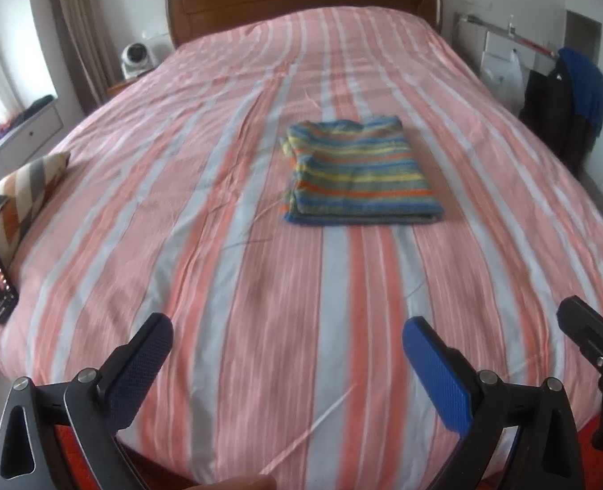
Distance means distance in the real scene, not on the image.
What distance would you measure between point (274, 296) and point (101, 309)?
7.63 inches

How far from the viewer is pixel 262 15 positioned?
1.184 meters

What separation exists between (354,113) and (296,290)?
15.97 inches

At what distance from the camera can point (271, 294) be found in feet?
0.831

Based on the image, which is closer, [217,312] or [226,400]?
[226,400]

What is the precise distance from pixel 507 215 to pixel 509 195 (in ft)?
0.171

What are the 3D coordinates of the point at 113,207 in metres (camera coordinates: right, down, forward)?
(-0.286, -0.057, 0.350)

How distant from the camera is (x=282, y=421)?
0.585 feet

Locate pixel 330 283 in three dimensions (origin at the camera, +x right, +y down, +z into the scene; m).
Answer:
(0.028, 0.036, 0.260)

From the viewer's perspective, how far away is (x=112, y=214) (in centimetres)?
33.7

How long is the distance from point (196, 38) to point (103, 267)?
172.7 centimetres

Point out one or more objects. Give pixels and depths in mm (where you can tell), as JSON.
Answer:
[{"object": "bed", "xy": [244, 257], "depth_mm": 283}, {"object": "folded striped garment", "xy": [355, 172], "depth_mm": 355}, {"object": "chevron-patterned cushion", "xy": [9, 203]}]

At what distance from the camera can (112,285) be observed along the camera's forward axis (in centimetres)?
26.0

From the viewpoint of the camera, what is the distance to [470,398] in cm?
5.9

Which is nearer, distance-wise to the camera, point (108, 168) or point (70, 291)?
point (70, 291)

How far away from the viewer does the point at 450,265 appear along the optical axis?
0.263 meters

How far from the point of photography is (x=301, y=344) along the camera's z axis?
8.68 inches

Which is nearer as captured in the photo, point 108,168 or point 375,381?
point 375,381
